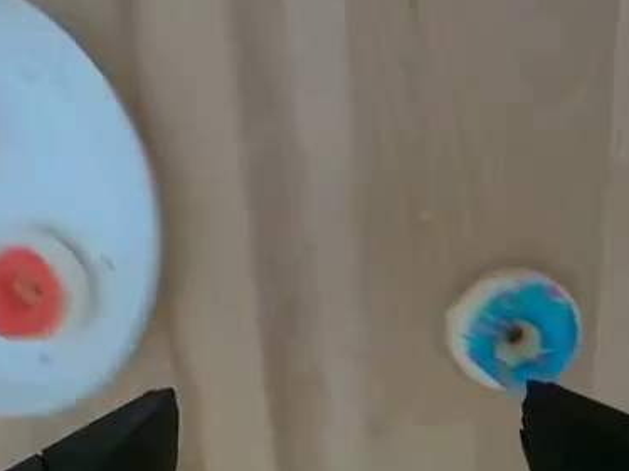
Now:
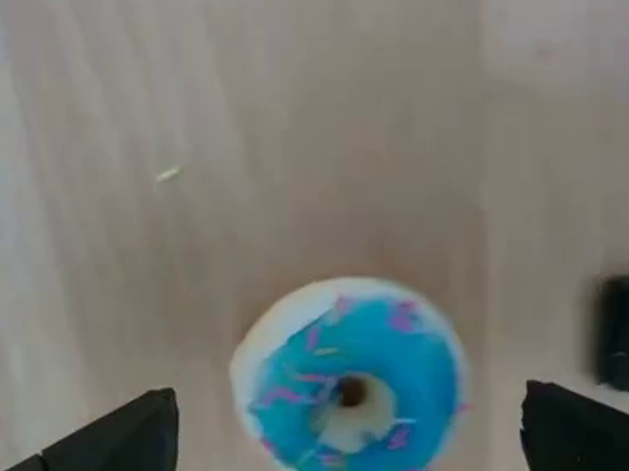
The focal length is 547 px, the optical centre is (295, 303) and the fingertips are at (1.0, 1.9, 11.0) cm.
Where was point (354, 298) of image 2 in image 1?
[524, 282]
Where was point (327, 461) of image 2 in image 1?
[499, 367]
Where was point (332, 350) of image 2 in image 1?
[511, 304]
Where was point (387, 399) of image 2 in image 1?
[536, 338]
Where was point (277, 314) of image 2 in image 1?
[480, 285]
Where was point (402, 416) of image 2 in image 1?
[545, 347]
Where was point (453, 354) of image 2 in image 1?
[576, 313]
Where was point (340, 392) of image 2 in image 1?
[508, 334]
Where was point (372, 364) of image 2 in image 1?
[532, 317]
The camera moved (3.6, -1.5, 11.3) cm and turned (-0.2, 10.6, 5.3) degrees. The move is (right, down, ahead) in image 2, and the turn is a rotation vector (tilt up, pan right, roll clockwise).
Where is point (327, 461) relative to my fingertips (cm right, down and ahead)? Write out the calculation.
Same point in image 1: (499, 367)
Lens distortion: small
Corrected for the turn = (499, 367) rotated by (0.2, -10.6, -5.3) degrees = (395, 348)
Disparity in y = 348 - 461 = -113 px
Pixels from centre = 348 - 303 = 45 px
Depth = (focal length * move down - pixels from centre * move ahead) / disparity = (547 * (-1.5) - 45 * 11.3) / (-113) = (-820.5 - 508.5) / (-113) = -1329 / (-113) = 11.8 cm
Right of the camera = (x - centre x) * depth / focal length = (327 - 295) * 11.8 / 547 = 0.7 cm
Down from the camera = (y - centre y) * depth / focal length = (461 - 303) * 11.8 / 547 = 3.4 cm
Offset = (right, down, depth) - fingertips = (0.7, 3.4, 11.8) - (1.0, 1.9, 11.0) = (-0.3, 1.5, 0.8) cm
Would the fingertips close on that exact spot? maybe
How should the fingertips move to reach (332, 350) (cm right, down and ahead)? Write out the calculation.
Same point in image 1: (511, 304)
Lens distortion: small
Corrected for the turn = (511, 304) rotated by (0.2, -10.6, -5.3) degrees = (400, 288)
Disparity in x = 400 - 332 = 68 px
Pixels from centre = 400 - 295 = 105 px
Depth = (focal length * move right - pixels from centre * move ahead) / disparity = (547 * 3.6 - 105 * 11.3) / 68 = (1969.2 - 1186.5) / 68 = 782.7 / 68 = 11.5 cm
Right of the camera = (x - centre x) * depth / focal length = (332 - 295) * 11.5 / 547 = 0.8 cm
Down from the camera = (y - centre y) * depth / focal length = (350 - 303) * 11.5 / 547 = 1.0 cm
Offset = (right, down, depth) - fingertips = (0.8, 1.0, 11.5) - (1.0, 1.9, 11.0) = (-0.2, -0.9, 0.5) cm
Would the fingertips close on that exact spot? maybe
